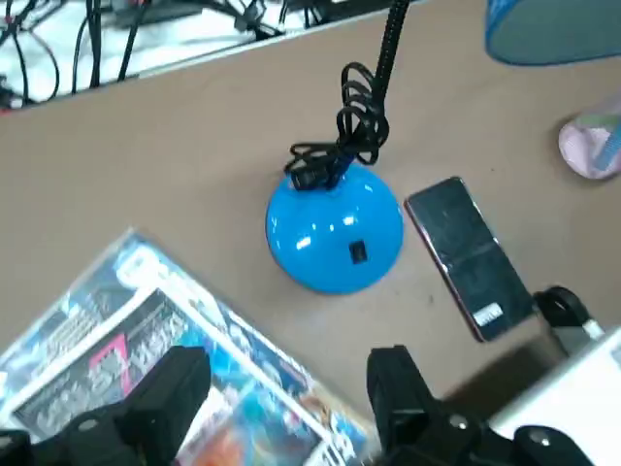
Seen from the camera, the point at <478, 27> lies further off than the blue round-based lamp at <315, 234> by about 11.5 cm.
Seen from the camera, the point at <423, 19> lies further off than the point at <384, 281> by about 9.4 cm.
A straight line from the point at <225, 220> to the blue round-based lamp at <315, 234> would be 8.9 cm long.
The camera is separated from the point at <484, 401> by 36.5 cm.
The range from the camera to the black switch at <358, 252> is 34.4 cm.
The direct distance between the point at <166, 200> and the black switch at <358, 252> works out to 19.1 cm.
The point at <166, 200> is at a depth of 36.2 cm.
